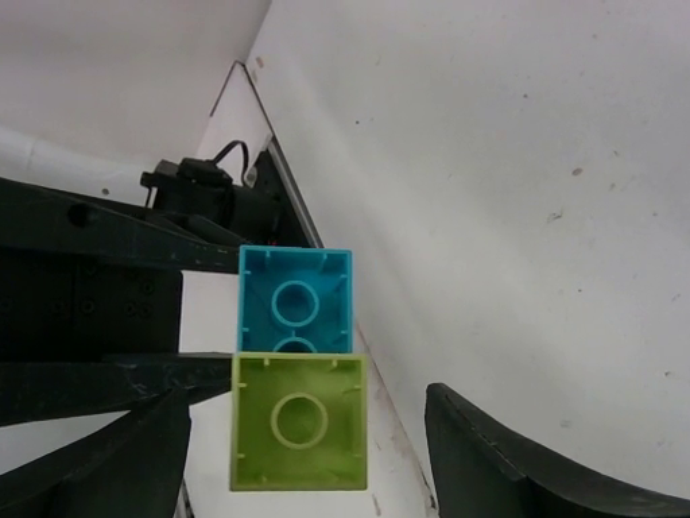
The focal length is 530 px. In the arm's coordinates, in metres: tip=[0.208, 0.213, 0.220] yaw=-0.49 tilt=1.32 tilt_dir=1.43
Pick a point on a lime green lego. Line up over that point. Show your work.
Lime green lego: at (298, 401)
Spot straight below the gripper: (641, 426)
Error right in the picture ≈ 0.014 m, ignoring height (the point only appears left of the landing spot because of the viewpoint)
Error up in the picture ≈ -0.004 m
Picture right, in the arm's axes = (cos(yaw), sin(yaw)) = (cos(-0.49), sin(-0.49)) = (0.882, -0.471)
Picture up, in the arm's axes = (-sin(yaw), cos(yaw)) = (0.471, 0.882)
Move = error right × picture right + error up × picture up = 0.014 × (0.882, -0.471) + (-0.004) × (0.471, 0.882) = (0.010, -0.010) m
New position = tip + move = (0.208, 0.213) + (0.010, -0.010) = (0.218, 0.203) m
Length of the move = √(0.010² + (-0.010)²) = 0.014 m
Lined up already (within 0.02 m)? 0.014 < 0.02, so yes
